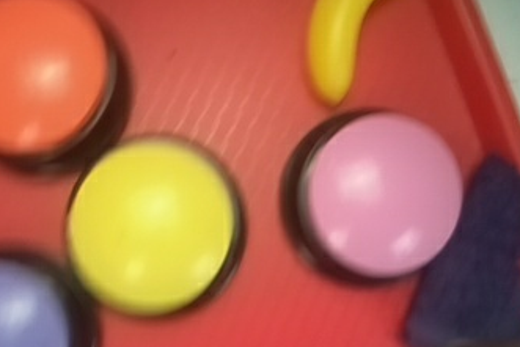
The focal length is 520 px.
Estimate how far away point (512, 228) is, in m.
0.248
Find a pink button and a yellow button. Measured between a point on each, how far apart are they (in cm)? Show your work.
Pink button: at (382, 193), depth: about 22.8 cm
Yellow button: at (151, 225), depth: about 22.5 cm
Offset across the image: about 10.2 cm
Depth offset = 22.8 - 22.5 = 0.3 cm
Distance = sqrt(offset across the image^2 + depth offset^2) = sqrt(10.2^2 + 0.3^2) = 10.2 cm
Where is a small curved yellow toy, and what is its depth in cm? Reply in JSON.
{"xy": [352, 8], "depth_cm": 24.6}
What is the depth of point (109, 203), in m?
0.226
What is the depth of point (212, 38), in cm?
26.2
